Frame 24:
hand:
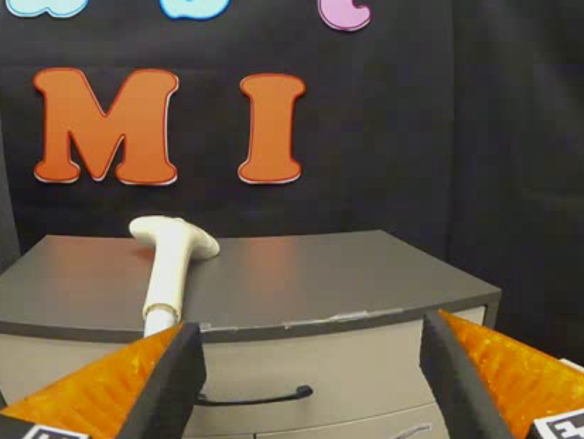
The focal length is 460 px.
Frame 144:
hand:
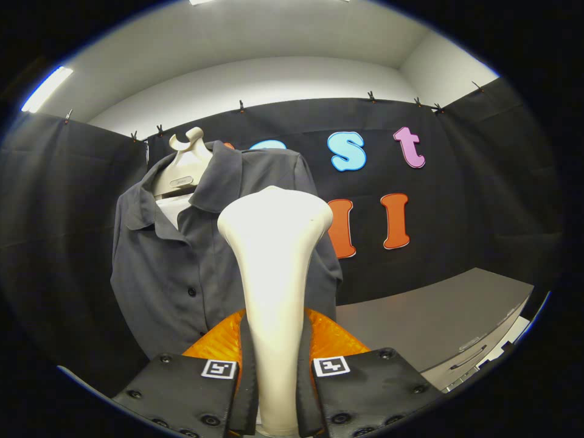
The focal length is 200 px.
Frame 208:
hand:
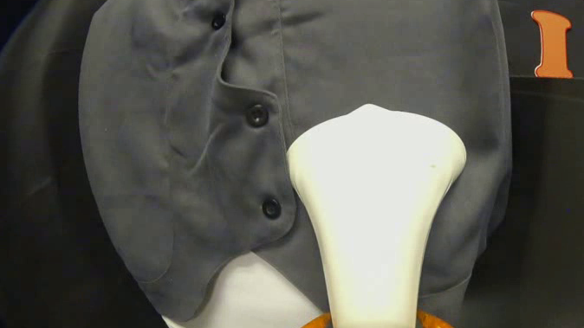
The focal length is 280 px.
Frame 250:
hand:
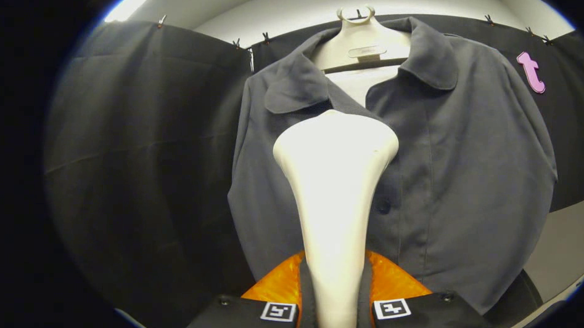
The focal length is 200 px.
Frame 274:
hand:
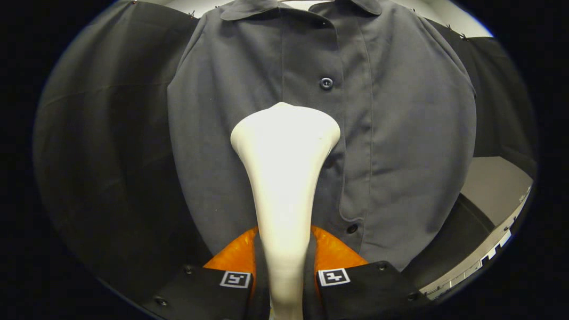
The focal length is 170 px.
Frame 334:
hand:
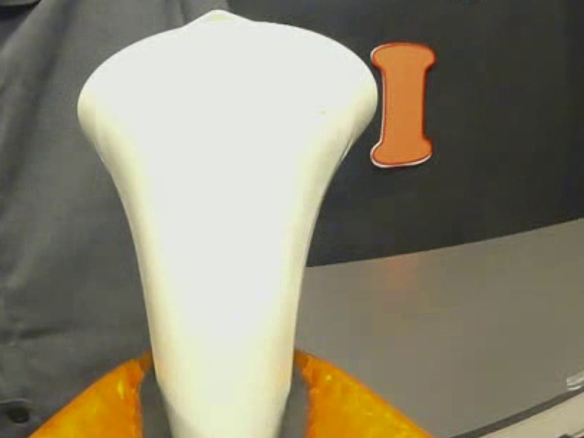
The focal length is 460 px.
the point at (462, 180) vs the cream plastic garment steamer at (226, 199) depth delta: 98.4 cm.
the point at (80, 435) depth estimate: 9.1 cm.
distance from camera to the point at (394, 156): 105.0 cm.
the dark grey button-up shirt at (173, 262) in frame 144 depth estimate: 26.9 cm.
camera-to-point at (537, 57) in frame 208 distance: 60.1 cm.
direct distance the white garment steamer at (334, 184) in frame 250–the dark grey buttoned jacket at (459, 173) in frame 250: 14.4 cm.
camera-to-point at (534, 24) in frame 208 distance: 55.9 cm.
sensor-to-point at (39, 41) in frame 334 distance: 23.1 cm.
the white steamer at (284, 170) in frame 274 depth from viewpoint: 12.5 cm.
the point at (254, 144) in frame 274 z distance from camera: 13.4 cm.
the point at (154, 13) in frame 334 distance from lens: 25.8 cm.
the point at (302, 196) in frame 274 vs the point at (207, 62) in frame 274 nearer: The point at (302, 196) in frame 274.
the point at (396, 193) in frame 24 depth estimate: 132.2 cm.
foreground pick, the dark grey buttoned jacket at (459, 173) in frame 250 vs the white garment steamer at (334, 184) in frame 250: The white garment steamer.
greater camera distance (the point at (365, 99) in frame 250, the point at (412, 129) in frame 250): The point at (365, 99) in frame 250.
